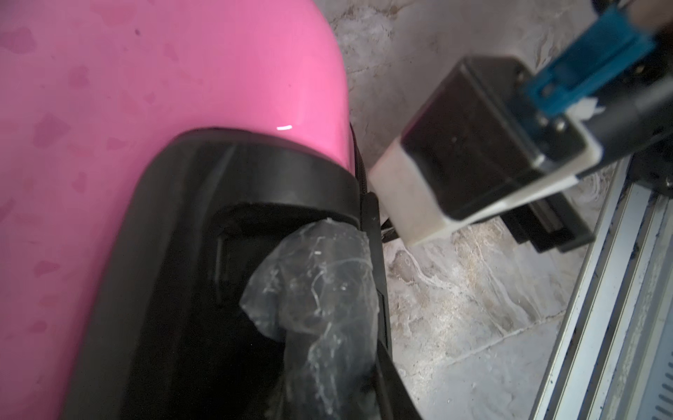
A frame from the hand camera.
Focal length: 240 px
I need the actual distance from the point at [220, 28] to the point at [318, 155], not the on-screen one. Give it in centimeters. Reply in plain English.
Going straight from the point at [220, 28] to the point at [318, 155] covers 5.2 centimeters.
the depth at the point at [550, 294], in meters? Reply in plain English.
The camera is separated from the point at [550, 294] by 0.268 meters.
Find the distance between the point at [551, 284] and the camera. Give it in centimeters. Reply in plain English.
Measured from the camera, the point at [551, 284] is 27.0 centimeters away.
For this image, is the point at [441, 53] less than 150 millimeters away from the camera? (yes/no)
No
